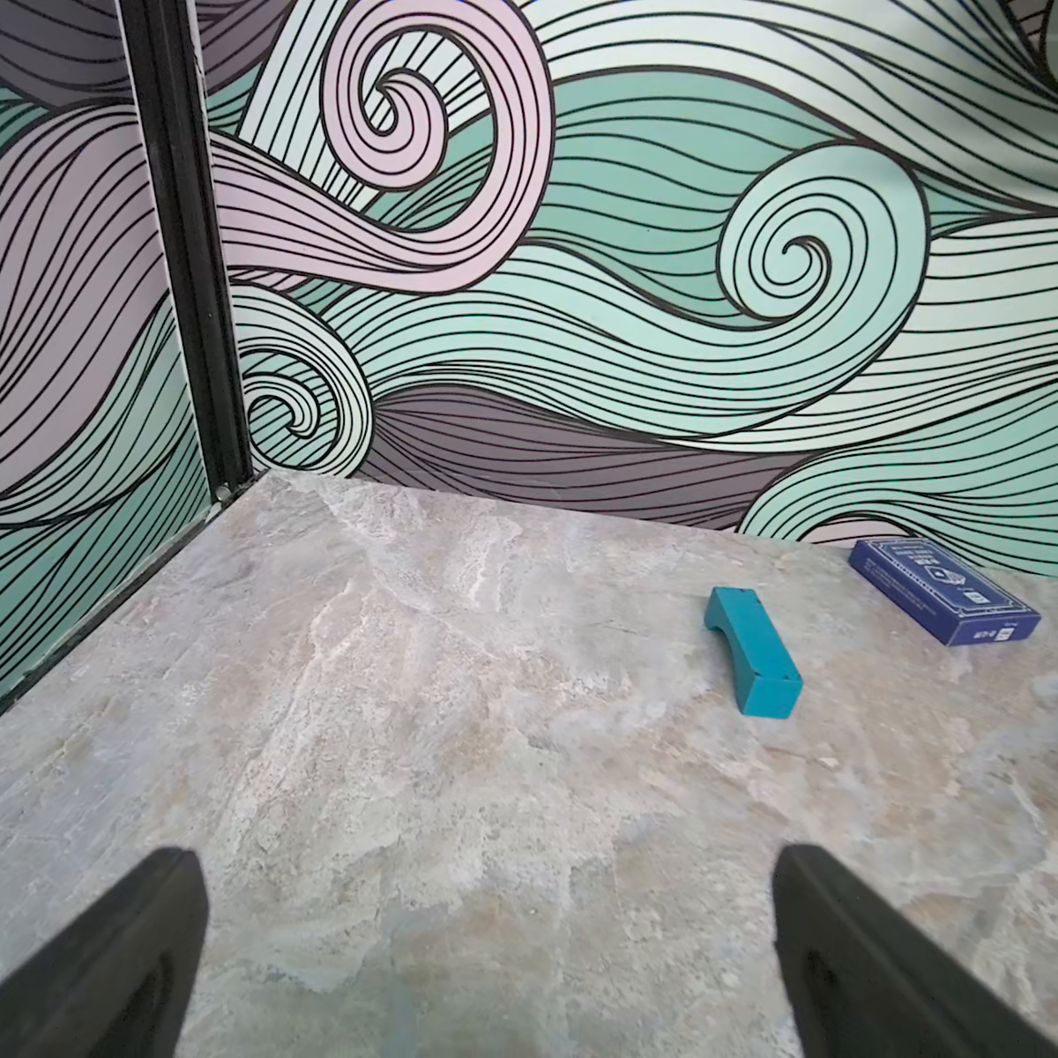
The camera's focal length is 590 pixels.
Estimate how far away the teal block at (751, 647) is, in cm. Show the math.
Real size ≈ 7.6 cm
Edges: (726, 587), (781, 719)
Size in pixels = sqrt((781 - 726)^2 + (719 - 587)^2) = 143 px
Distance from the camera = focal length * real size / size in pixels = 590 * 7.6 / 143 = 31.4 cm
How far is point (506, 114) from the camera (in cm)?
39.5
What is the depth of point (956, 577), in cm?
38.8
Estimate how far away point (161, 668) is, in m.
0.312
